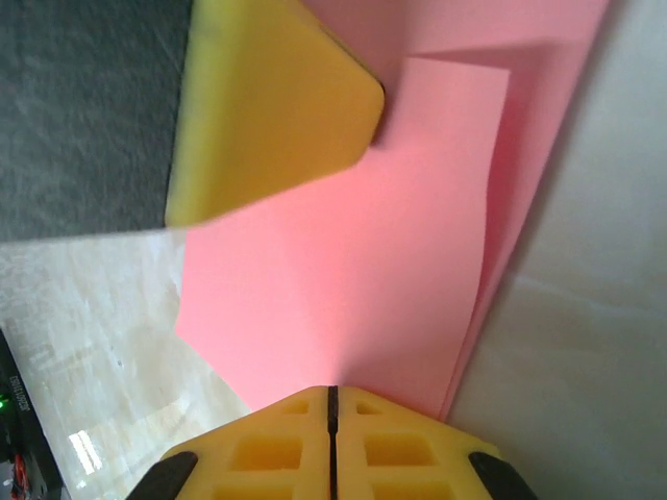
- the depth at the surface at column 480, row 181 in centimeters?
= 6.9
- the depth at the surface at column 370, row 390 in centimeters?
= 9.1
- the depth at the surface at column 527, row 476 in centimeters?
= 6.9
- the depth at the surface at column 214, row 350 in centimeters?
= 13.3
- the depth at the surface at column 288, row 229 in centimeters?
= 10.2
